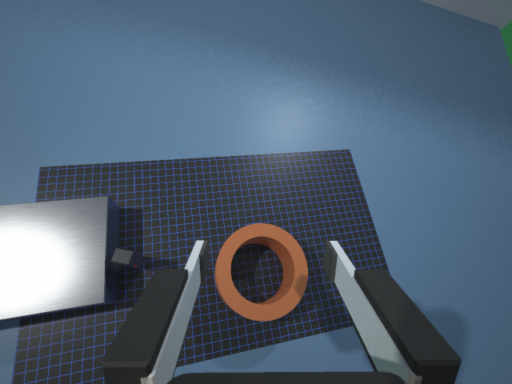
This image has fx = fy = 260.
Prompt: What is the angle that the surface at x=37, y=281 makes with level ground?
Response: 0 degrees

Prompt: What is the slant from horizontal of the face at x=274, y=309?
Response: 0 degrees

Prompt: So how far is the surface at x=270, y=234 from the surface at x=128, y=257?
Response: 158 millimetres

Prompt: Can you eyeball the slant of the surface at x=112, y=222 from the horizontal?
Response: 90 degrees

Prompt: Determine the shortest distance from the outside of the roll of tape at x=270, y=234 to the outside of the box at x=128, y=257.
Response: 88 millimetres

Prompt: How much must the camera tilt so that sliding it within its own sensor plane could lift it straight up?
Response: 66 degrees

